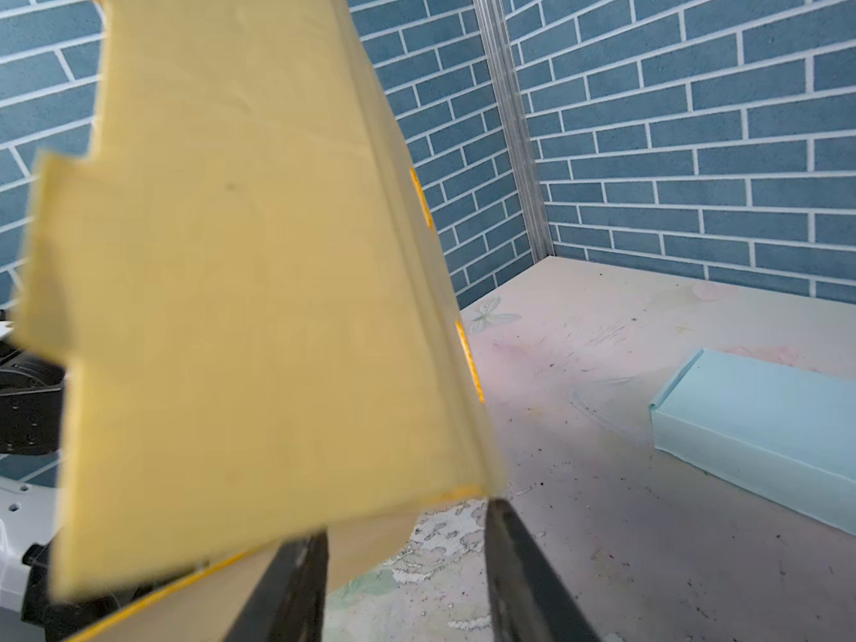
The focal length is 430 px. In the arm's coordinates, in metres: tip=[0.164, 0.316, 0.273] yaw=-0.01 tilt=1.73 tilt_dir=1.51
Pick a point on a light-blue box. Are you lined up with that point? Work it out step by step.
Light-blue box: at (809, 438)
Going straight down, the gripper lands at: (395, 523)
Gap right in the image ≈ 0.253 m
Gap up in the image ≈ 0.196 m
Image right, in the arm's axes = (cos(yaw), sin(yaw)) = (cos(-0.01), sin(-0.01)) = (1.000, -0.010)
Image up, in the arm's axes = (-sin(yaw), cos(yaw)) = (0.010, 1.000)
Move = gap right × image right + gap up × image up = 0.253 × (1.000, -0.010) + 0.196 × (0.010, 1.000) = (0.255, 0.193) m
Target = tip + move = (0.164, 0.316) + (0.255, 0.193) = (0.419, 0.509) m
Distance to move = √(0.255² + 0.193²) = 0.320 m
Lined up (within 0.02 m)? 0.320 ≥ 0.02, so no
